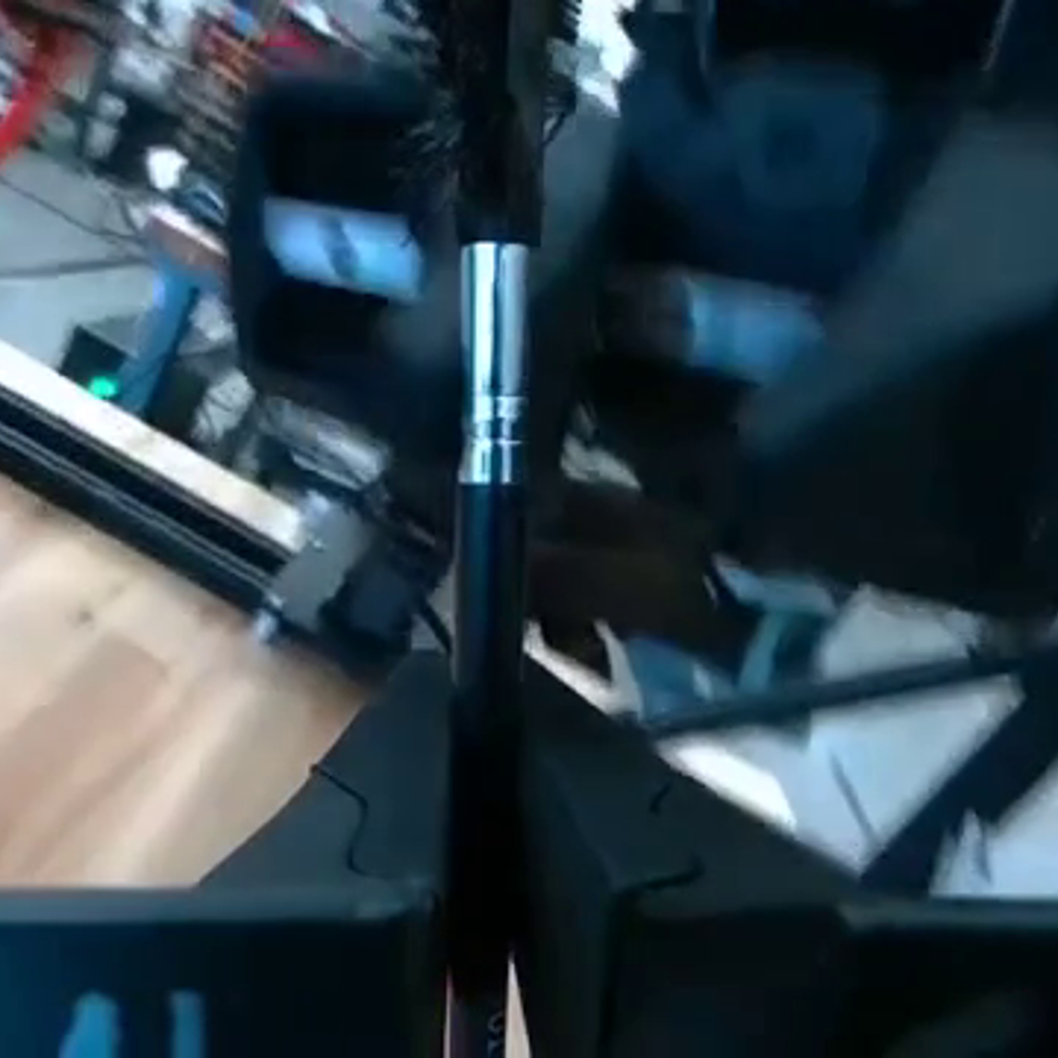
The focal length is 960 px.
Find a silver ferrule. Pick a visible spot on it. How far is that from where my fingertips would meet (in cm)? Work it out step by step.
Where the fingertips would meet: pixel (483, 706), depth ≈ 11.0 cm
Silver ferrule: pixel (489, 260), depth ≈ 8.7 cm
Forward = object depth − fingertip depth = 8.7 − 11.0 = -2.3 cm
Right of the fingertips ≈ -0.1 cm
Down from the fingertips ≈ -4.5 cm
Total distance = √(forward² + right² + down²) = √((-2.3)² + (-0.1)² + (-4.5)²) = 5.1 cm
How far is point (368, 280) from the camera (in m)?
0.168
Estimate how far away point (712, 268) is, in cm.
14.7
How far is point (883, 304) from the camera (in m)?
0.104
